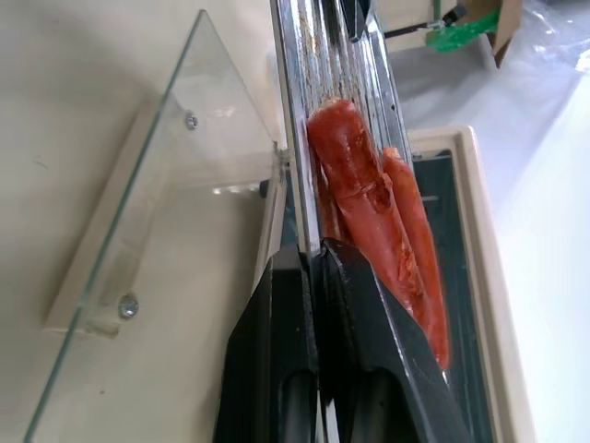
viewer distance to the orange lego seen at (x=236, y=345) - not in the image
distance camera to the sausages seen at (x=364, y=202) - 110 mm
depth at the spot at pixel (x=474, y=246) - 246 mm
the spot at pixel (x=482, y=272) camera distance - 235 mm
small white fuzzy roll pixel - not in frame
